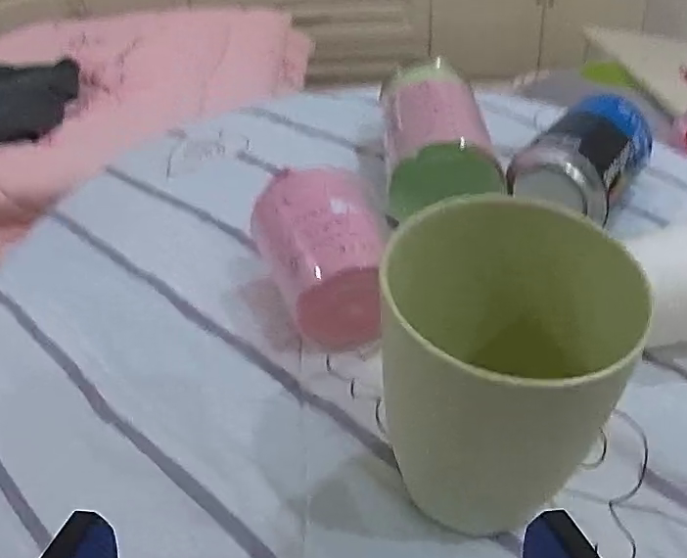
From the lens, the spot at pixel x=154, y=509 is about 0.212 metres away.
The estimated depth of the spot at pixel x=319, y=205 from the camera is 0.273 metres.
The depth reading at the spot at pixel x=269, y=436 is 0.240 metres.
